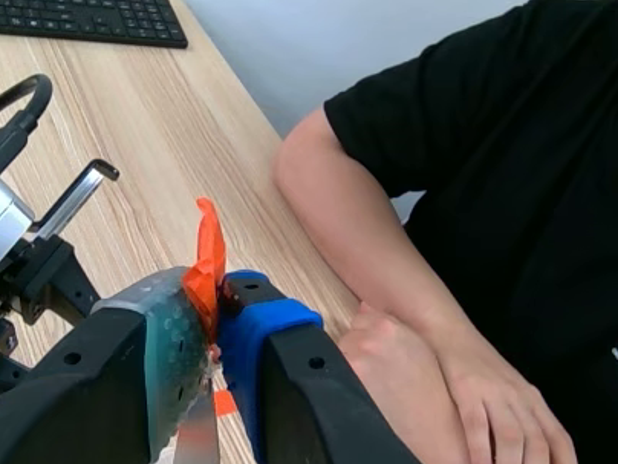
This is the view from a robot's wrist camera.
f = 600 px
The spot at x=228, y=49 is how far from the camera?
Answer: 925 mm from the camera.
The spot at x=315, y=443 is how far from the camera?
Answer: 73 mm from the camera.
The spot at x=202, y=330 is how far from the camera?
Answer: 124 mm from the camera.
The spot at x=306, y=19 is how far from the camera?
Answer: 874 mm from the camera.
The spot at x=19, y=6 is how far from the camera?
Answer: 698 mm from the camera.
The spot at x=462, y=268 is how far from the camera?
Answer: 593 mm from the camera.
